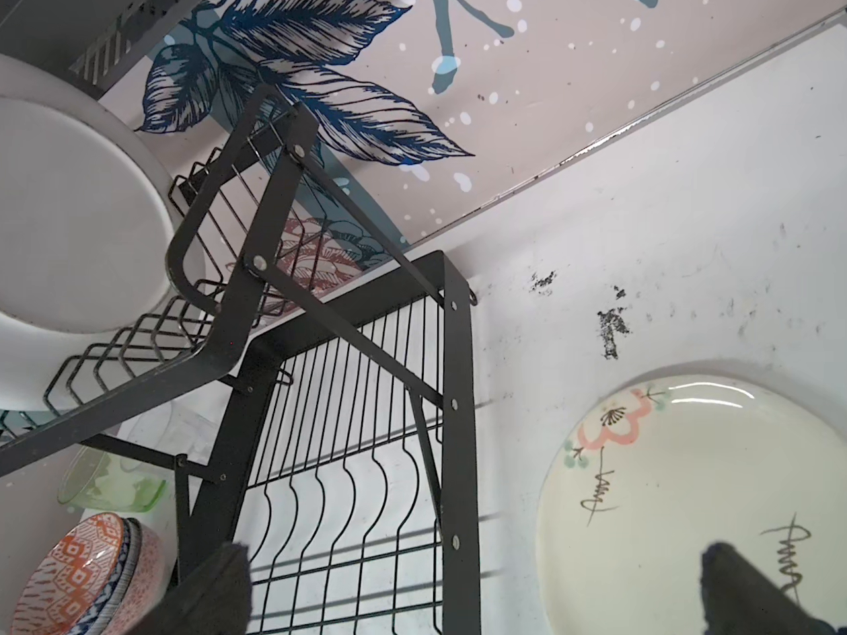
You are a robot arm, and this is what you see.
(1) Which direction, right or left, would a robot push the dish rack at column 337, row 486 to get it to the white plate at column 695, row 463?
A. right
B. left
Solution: A
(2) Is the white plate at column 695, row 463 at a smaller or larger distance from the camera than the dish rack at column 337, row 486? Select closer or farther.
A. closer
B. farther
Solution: A
